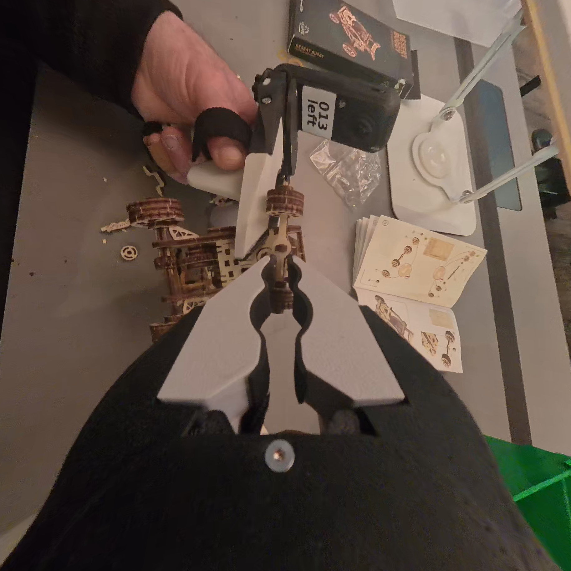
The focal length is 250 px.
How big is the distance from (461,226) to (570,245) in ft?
7.567

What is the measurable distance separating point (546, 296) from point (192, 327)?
612 millimetres

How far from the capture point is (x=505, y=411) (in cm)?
37.1

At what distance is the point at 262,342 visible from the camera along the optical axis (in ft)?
0.260

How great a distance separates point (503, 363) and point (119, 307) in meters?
0.508

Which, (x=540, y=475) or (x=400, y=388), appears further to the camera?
(x=540, y=475)

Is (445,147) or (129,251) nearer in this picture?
(129,251)

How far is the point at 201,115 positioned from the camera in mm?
155

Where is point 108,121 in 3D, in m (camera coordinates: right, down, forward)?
(-0.167, -0.154, 0.232)

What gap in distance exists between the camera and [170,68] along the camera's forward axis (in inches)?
6.64

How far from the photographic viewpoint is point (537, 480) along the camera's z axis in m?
0.232

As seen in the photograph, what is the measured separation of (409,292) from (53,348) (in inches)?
14.44

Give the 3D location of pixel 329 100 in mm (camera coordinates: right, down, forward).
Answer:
(35, -148, 200)

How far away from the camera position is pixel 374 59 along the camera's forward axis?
0.336m

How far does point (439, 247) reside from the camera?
307mm

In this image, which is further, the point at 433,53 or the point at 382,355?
the point at 433,53

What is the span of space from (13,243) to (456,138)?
576 mm

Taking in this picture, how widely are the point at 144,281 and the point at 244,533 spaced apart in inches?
8.86

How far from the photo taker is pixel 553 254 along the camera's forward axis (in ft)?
5.710

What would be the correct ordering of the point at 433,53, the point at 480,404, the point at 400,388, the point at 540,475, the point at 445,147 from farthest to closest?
1. the point at 433,53
2. the point at 445,147
3. the point at 480,404
4. the point at 540,475
5. the point at 400,388

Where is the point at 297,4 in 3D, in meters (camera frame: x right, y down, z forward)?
(0.015, -0.346, 0.306)

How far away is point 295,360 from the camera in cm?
8.0

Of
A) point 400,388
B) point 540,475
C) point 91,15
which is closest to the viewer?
point 400,388
